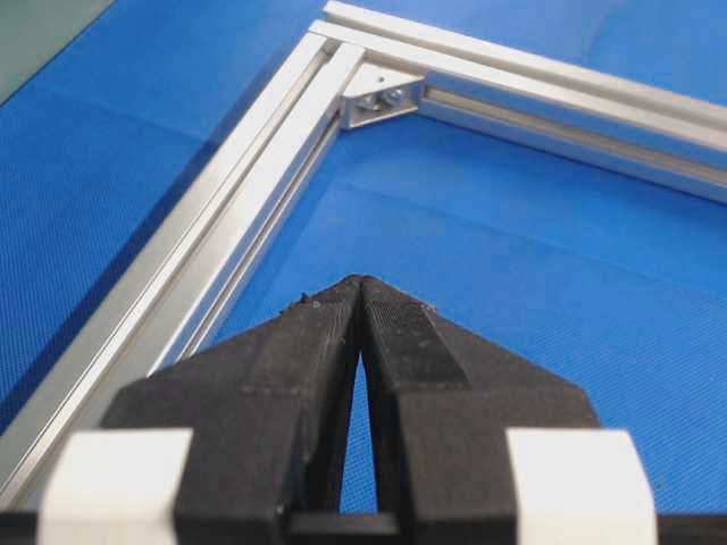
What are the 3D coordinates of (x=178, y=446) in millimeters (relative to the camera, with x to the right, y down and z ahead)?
(-16, 17, 68)

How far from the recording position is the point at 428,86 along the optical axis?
340 mm

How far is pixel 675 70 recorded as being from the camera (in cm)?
37.7

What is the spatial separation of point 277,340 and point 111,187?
230 mm

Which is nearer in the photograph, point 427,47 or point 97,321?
point 97,321

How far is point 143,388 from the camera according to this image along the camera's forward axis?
77 mm

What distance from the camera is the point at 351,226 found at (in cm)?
29.8

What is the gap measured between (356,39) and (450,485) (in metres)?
0.305

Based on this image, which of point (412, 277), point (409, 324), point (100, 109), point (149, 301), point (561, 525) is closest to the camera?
point (561, 525)

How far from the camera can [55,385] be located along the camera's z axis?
0.220 metres

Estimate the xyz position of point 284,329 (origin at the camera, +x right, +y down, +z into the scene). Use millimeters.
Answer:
(-10, 9, 105)

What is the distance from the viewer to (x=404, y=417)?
0.071 metres

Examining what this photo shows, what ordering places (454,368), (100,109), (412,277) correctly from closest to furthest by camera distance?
(454,368) → (412,277) → (100,109)

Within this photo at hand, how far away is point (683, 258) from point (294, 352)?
0.250 metres

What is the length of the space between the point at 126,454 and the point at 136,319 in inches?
7.10

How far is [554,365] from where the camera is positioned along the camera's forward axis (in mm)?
260

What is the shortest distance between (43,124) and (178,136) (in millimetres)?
62

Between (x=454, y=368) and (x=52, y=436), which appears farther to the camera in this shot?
(x=52, y=436)

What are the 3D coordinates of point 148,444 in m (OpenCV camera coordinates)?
(-0.019, 0.017, 0.068)

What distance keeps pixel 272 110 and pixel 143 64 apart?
0.300 ft

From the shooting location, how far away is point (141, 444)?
0.223ft

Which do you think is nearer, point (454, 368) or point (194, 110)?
point (454, 368)

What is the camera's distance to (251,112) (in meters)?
0.308
